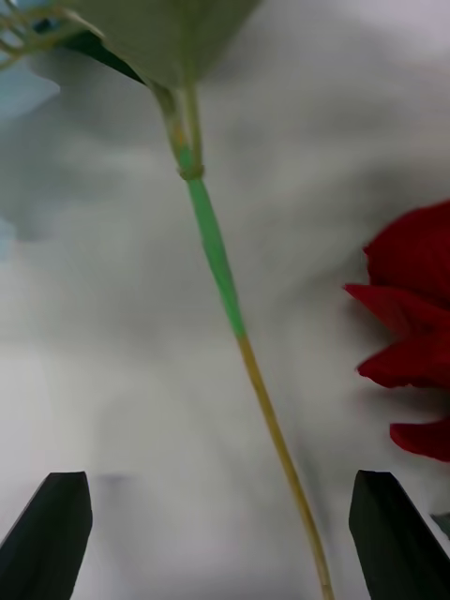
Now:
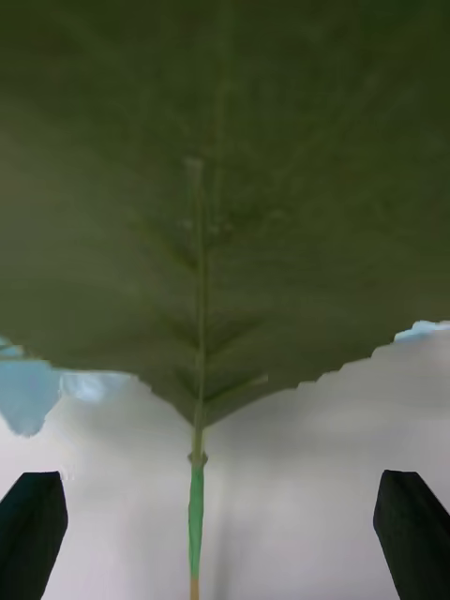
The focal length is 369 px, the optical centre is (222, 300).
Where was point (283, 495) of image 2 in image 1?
out of view
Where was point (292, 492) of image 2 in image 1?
out of view
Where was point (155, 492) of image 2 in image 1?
out of view
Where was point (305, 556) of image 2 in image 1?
out of view
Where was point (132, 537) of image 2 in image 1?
out of view
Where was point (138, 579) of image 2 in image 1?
out of view
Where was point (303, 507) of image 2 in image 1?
out of view
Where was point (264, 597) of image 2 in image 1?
out of view
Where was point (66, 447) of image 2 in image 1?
out of view
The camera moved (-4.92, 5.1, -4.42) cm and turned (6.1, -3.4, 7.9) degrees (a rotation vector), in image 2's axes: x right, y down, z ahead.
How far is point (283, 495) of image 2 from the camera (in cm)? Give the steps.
In image 1: out of view, so can't triangulate
Estimated depth ≈ 14.6 cm
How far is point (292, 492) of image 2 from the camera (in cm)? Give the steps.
In image 1: out of view, so can't triangulate
Estimated depth ≈ 14.6 cm
